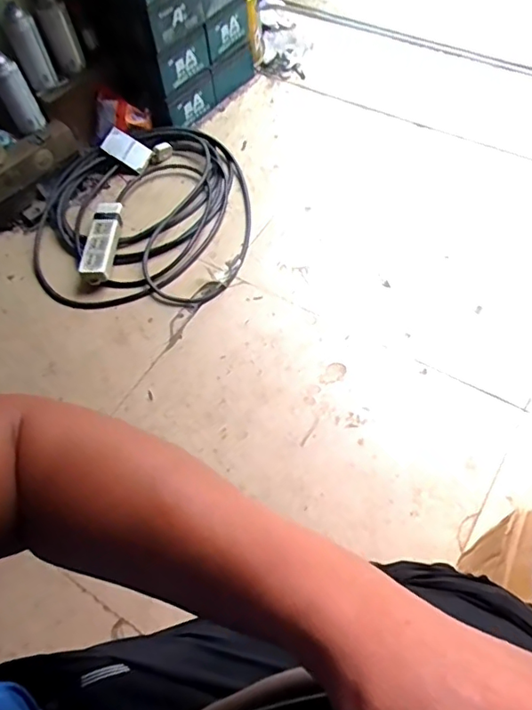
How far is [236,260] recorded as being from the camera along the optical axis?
44.75 inches

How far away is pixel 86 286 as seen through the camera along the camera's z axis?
109.9cm

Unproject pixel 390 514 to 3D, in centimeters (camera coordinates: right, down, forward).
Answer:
(18.9, 24.2, 83.9)

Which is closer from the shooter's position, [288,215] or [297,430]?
[297,430]

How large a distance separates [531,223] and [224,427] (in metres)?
0.786

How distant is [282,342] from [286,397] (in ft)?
0.376

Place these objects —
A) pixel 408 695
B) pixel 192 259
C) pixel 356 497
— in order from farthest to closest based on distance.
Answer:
pixel 192 259
pixel 356 497
pixel 408 695

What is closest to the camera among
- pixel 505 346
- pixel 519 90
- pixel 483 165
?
pixel 505 346

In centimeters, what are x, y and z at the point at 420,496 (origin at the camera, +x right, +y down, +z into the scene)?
(23.9, 22.0, 85.6)

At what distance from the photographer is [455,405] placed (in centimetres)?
94.2

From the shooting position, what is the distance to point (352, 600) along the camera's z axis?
210 mm

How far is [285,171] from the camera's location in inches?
52.82

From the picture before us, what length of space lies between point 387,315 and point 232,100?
0.840m

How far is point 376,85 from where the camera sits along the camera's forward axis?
1527mm

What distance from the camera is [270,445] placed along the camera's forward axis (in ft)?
3.016

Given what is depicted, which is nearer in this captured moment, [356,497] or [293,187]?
[356,497]

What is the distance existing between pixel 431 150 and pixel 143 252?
721 mm

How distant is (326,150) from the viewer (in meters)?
1.382

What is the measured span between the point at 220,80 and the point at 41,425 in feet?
4.530

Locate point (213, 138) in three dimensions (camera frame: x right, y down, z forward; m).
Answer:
(-0.134, -0.547, 1.398)

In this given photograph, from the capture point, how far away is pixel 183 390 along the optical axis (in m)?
0.982

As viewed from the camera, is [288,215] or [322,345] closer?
[322,345]

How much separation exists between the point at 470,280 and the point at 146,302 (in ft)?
2.082
